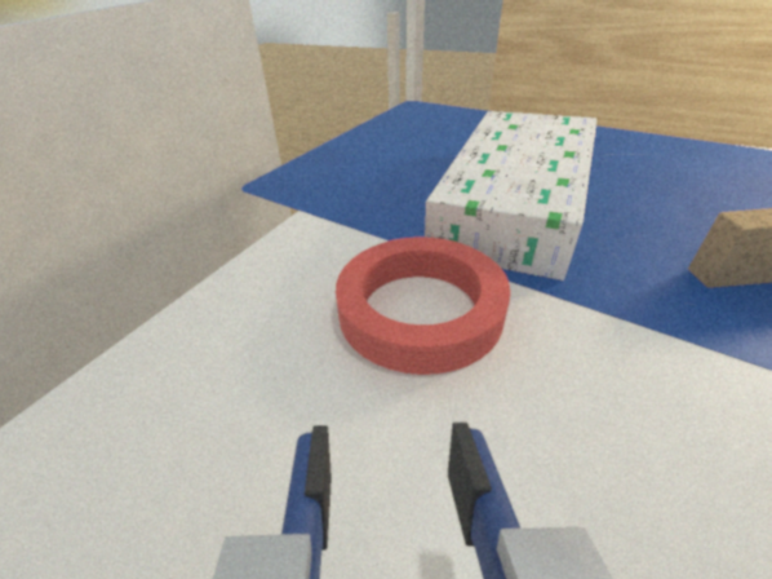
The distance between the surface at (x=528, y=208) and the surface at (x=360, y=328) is 15 centimeters.
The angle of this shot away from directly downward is 51°.
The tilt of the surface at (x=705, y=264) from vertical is 0°.
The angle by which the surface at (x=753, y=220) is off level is 0°.
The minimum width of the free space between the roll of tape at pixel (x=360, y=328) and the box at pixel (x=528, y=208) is 1 centimeter.
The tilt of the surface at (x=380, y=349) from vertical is 0°.
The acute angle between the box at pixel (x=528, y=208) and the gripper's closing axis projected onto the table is 64°.
